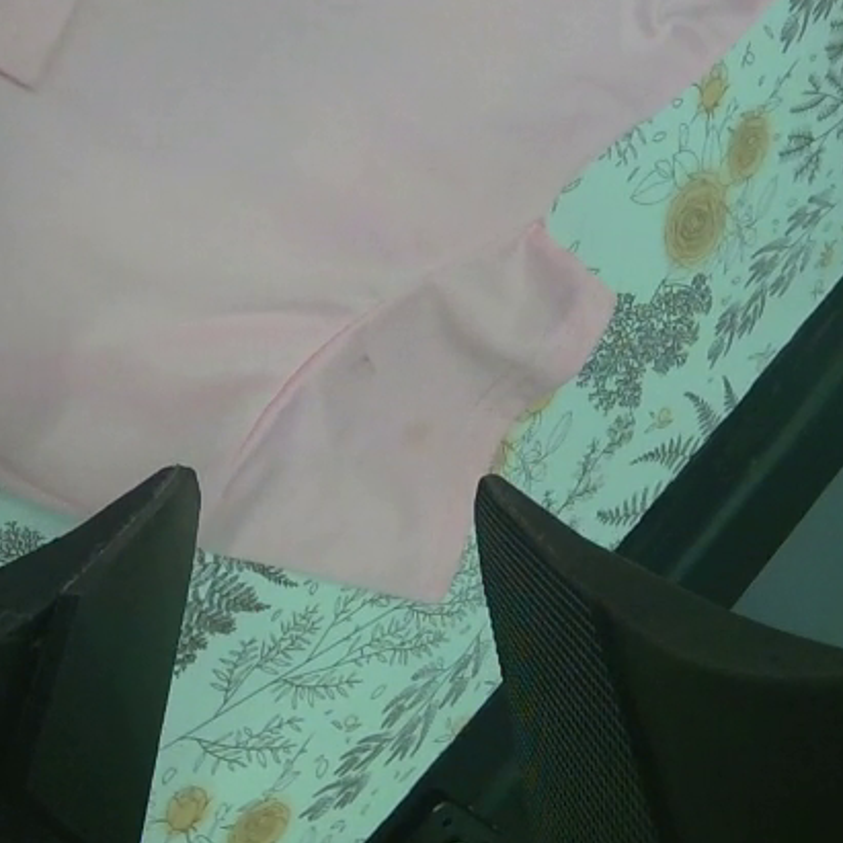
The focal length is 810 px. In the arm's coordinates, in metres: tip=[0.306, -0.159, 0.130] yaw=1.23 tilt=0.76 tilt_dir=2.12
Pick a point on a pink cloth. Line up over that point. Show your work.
Pink cloth: at (241, 251)
Spot straight below the gripper: (145, 352)
Error right in the picture ≈ 0.032 m
Error up in the picture ≈ 0.027 m
Picture right, in the arm's axes = (cos(yaw), sin(yaw)) = (cos(1.23), sin(1.23)) = (0.334, 0.942)
Picture up, in the arm's axes = (-sin(yaw), cos(yaw)) = (-0.942, 0.334)
Move = error right × picture right + error up × picture up = 0.032 × (0.334, 0.942) + 0.027 × (-0.942, 0.334) = (-0.015, 0.039) m
Target = tip + move = (0.306, -0.159) + (-0.015, 0.039) = (0.291, -0.120) m
Length of the move = √((-0.015)² + 0.039²) = 0.042 m
Lined up before the move (within 0.02 m)? 0.042 ≥ 0.02, so no
